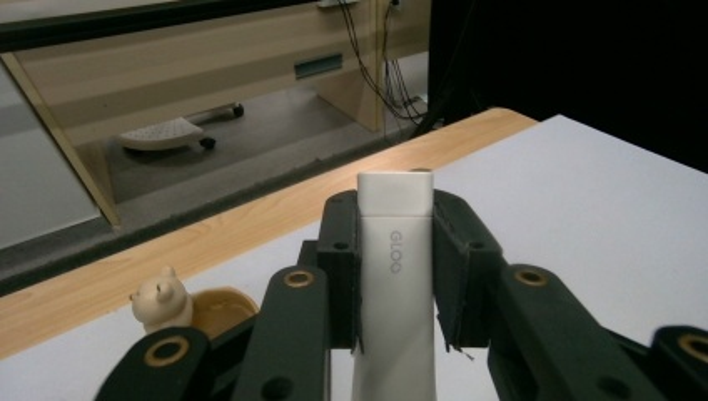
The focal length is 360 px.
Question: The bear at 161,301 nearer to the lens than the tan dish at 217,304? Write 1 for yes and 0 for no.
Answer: 1

